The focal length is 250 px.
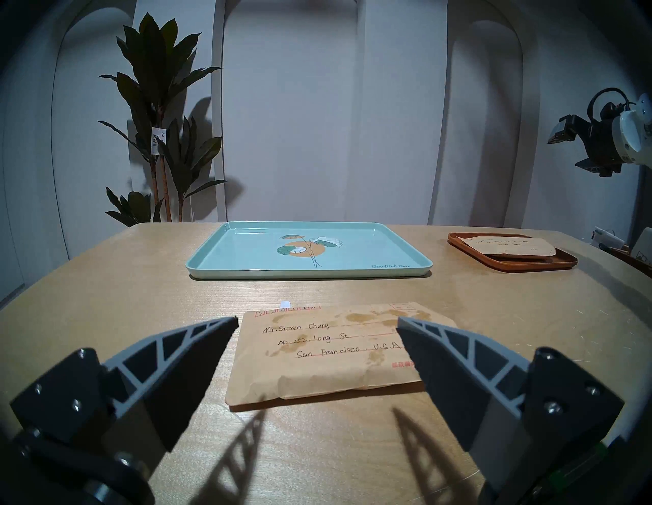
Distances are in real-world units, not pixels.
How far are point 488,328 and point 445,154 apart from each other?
172.7 cm

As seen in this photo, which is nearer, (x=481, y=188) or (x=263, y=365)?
(x=263, y=365)

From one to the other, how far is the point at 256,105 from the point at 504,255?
4.911 feet

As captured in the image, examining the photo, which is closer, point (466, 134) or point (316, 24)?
point (316, 24)

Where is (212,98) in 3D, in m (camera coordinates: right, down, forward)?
(-0.573, -0.801, 1.198)

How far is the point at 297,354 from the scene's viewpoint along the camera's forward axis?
171mm

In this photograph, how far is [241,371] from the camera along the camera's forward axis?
0.165 metres

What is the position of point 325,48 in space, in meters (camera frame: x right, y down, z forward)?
(0.022, -1.195, 1.316)

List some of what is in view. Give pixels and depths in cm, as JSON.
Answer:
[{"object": "stained envelope", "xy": [328, 355], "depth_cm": 16.9}]

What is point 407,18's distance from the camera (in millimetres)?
1148

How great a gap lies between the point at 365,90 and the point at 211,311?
4.735 ft

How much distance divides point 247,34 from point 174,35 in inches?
22.84

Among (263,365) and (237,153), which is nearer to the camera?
(263,365)

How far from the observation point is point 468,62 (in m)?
1.425

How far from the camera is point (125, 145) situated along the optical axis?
130.8cm

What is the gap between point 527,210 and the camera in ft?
5.323

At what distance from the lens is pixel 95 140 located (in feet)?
4.152

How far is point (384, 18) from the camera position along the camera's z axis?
1.142 metres
